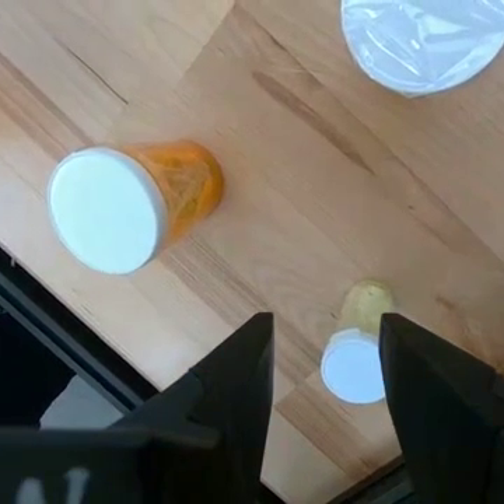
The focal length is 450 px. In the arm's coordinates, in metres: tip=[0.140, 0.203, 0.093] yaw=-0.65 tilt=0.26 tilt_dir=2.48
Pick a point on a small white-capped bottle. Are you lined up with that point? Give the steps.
Small white-capped bottle: at (354, 367)
Spot straight below the gripper: (373, 218)
Gap right in the picture ≈ 0.002 m
Gap up in the picture ≈ -0.035 m
Picture right, in the arm's axes = (cos(yaw), sin(yaw)) = (cos(-0.65), sin(-0.65)) = (0.796, -0.605)
Picture up, in the arm's axes = (-sin(yaw), cos(yaw)) = (0.605, 0.796)
Move = gap right · picture right + gap up · picture up = 0.002 · (0.796, -0.605) + (-0.035) · (0.605, 0.796) = (-0.020, -0.029) m
Goal = tip + move = (0.140, 0.203) + (-0.020, -0.029) = (0.120, 0.174) m
Length of the move = √((-0.020)² + (-0.029)²) = 0.035 m
Lined up (within 0.02 m)? 0.035 ≥ 0.02, so no
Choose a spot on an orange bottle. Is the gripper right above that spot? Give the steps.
Orange bottle: at (130, 203)
Spot straight below the gripper: (373, 218)
Gap right in the picture ≈ -0.074 m
Gap up in the picture ≈ 0.019 m
Picture right, in the arm's axes = (cos(yaw), sin(yaw)) = (cos(-0.65), sin(-0.65)) = (0.796, -0.605)
Picture up, in the arm's axes = (-sin(yaw), cos(yaw)) = (0.605, 0.796)
Move = gap right · picture right + gap up · picture up = -0.074 · (0.796, -0.605) + 0.019 · (0.605, 0.796) = (-0.047, 0.060) m
Goal = tip + move = (0.140, 0.203) + (-0.047, 0.060) = (0.093, 0.263) m
Length of the move = √((-0.047)² + 0.060²) = 0.076 m
Lined up (within 0.02 m)? 0.076 ≥ 0.02, so no
